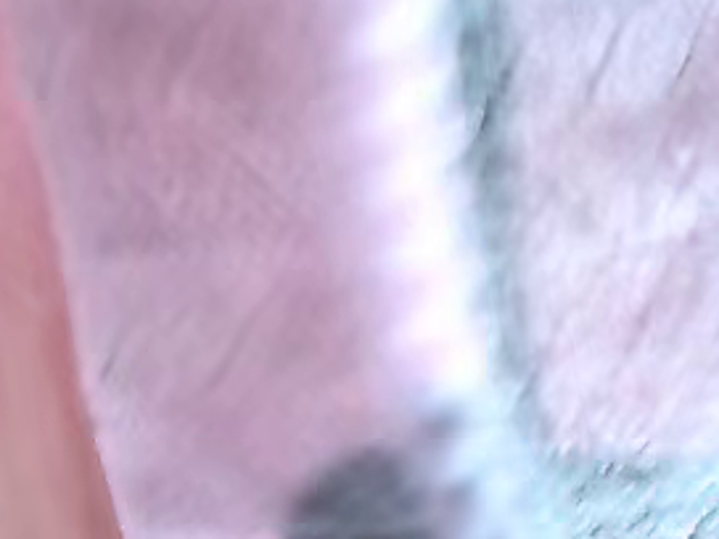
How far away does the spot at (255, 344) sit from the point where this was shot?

about 7 in

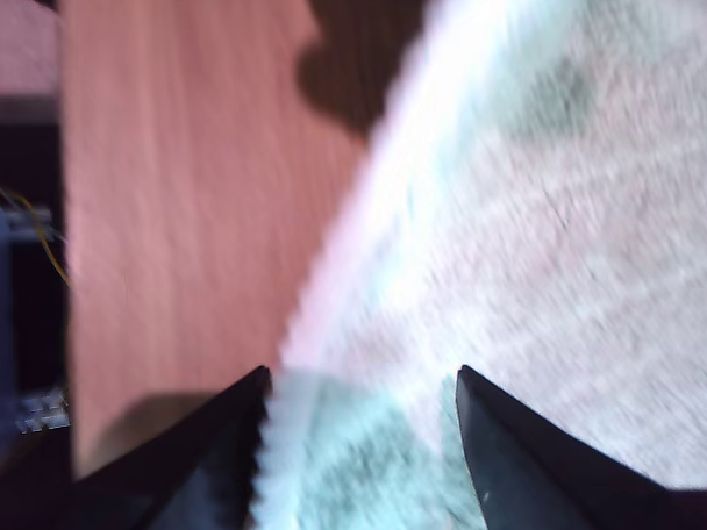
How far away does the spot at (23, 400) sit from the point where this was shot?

about 25 in

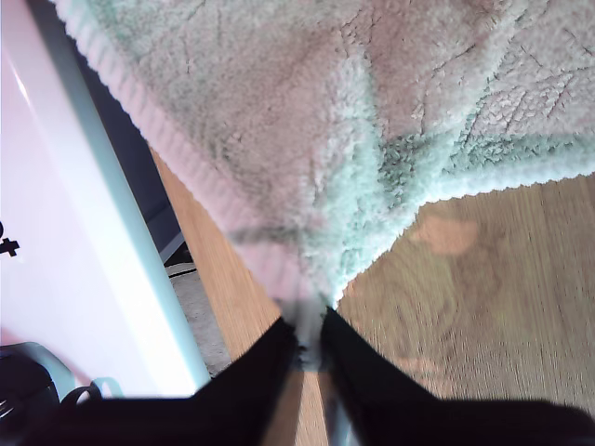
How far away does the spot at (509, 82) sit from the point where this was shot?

about 7 in

